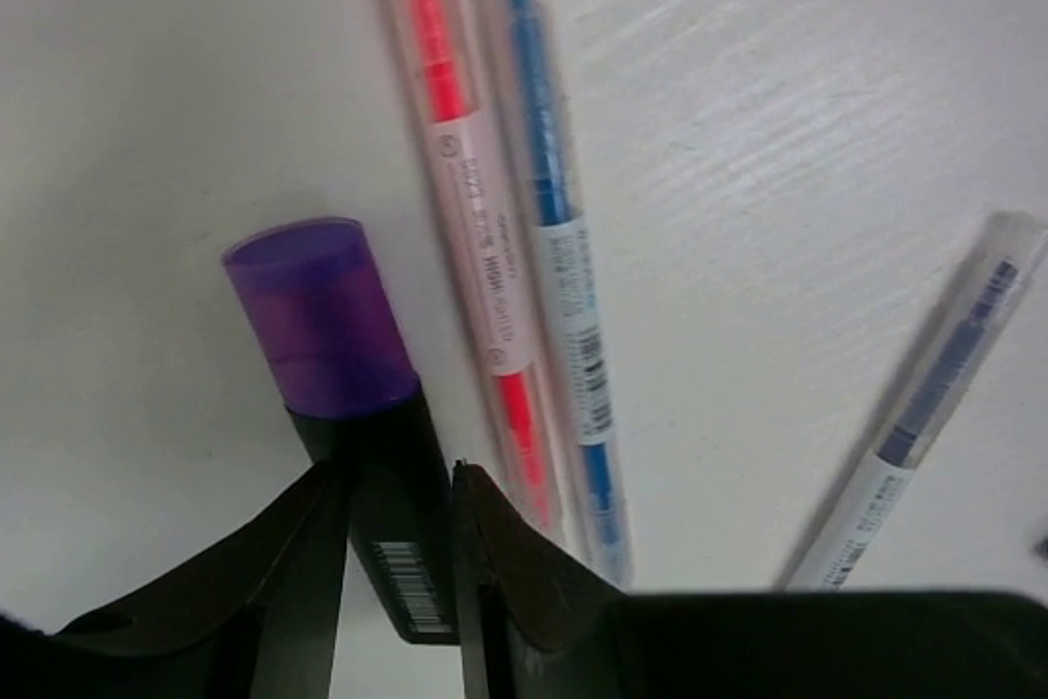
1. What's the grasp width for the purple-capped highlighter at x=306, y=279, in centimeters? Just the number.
2.4
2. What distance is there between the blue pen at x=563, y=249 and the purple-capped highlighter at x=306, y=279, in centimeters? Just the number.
4.7
